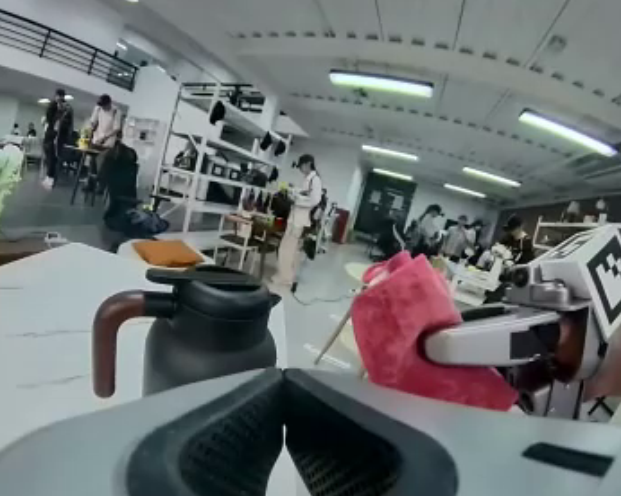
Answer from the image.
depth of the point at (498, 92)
2679 millimeters.
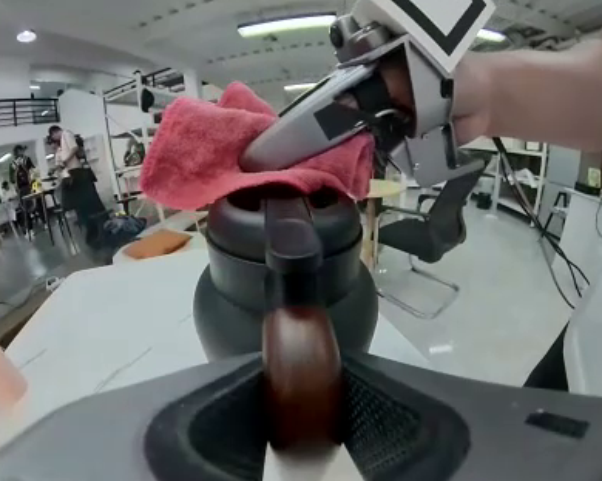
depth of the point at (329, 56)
3889 millimeters.
